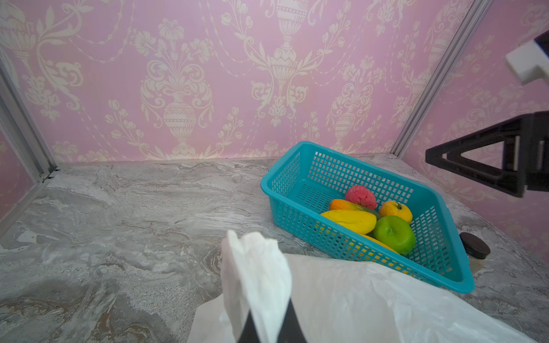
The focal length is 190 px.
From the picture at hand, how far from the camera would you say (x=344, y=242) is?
33.8 centimetres

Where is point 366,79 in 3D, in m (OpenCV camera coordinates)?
(0.313, -0.277, 0.642)

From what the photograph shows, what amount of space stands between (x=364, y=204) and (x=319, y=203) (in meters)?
0.108

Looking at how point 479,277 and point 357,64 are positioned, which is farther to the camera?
point 357,64

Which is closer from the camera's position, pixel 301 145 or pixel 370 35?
pixel 301 145

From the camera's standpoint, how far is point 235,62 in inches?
19.73

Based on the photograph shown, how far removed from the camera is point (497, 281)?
406 mm

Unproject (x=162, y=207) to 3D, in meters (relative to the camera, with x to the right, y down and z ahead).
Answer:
(-0.240, 0.081, 0.422)

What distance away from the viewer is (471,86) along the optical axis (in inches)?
25.18

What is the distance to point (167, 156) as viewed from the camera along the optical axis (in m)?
0.580

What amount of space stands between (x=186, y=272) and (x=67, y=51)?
1.599 feet

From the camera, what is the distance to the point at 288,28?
19.49 inches

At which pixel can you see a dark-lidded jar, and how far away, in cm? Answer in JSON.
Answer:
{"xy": [475, 245], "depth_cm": 32.6}

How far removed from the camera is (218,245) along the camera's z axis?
373 millimetres

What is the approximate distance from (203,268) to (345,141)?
0.652m

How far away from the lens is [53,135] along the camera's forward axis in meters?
0.469

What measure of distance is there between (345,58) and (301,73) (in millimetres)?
147

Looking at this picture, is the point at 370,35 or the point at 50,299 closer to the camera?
the point at 50,299
